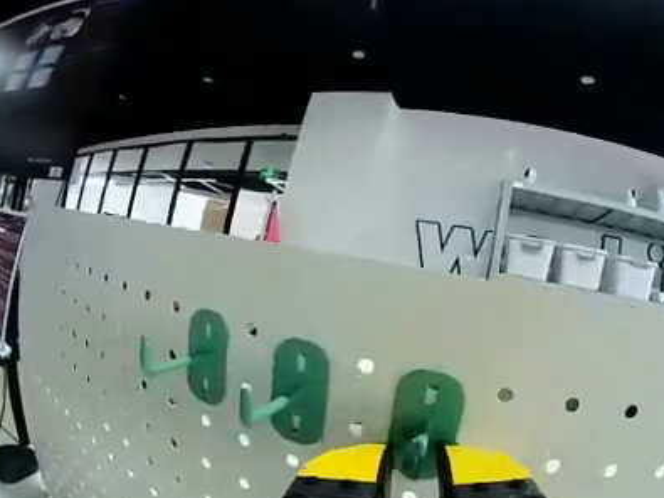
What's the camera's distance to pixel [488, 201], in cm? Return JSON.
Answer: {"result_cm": 243.9}
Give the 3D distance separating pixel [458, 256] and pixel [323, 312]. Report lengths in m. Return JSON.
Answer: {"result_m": 2.517}
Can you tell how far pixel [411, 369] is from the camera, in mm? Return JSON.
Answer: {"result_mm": 117}
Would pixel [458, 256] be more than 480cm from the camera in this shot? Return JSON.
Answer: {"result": false}
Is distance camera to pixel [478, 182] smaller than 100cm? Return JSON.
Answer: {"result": false}
